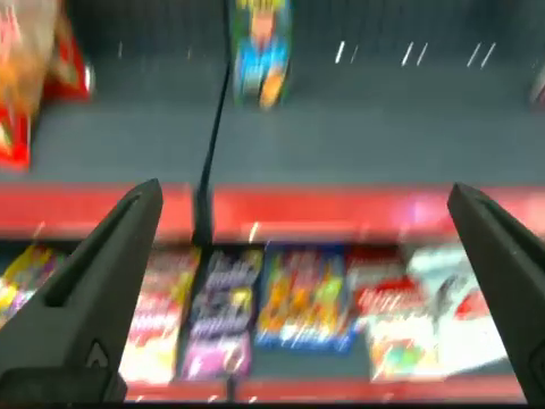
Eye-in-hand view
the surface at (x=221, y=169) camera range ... 13.5 inches
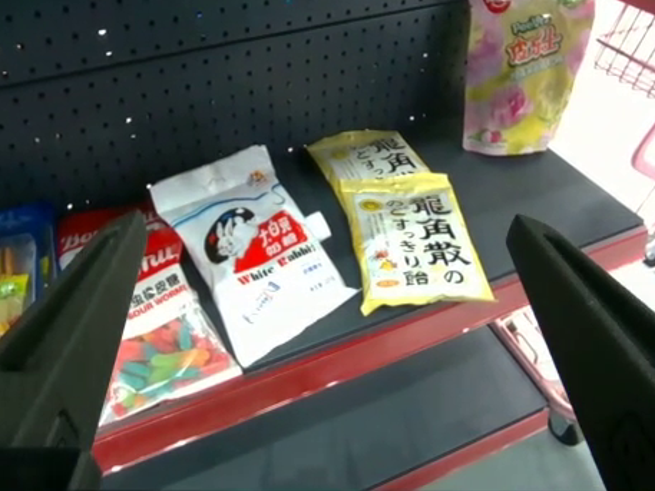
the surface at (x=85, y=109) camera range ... 19.3 inches
